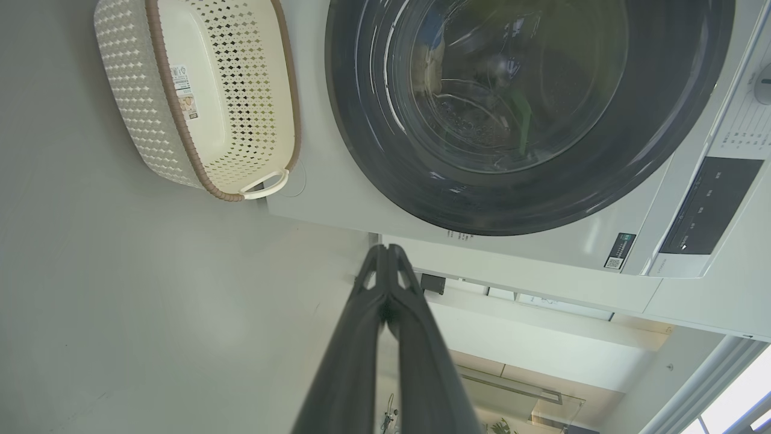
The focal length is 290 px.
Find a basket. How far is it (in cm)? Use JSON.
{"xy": [199, 97], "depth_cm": 48.2}
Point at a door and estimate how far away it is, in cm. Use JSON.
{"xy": [530, 199], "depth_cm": 44.4}
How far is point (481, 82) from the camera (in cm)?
47.2
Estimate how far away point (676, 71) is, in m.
0.329
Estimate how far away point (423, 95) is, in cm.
49.8
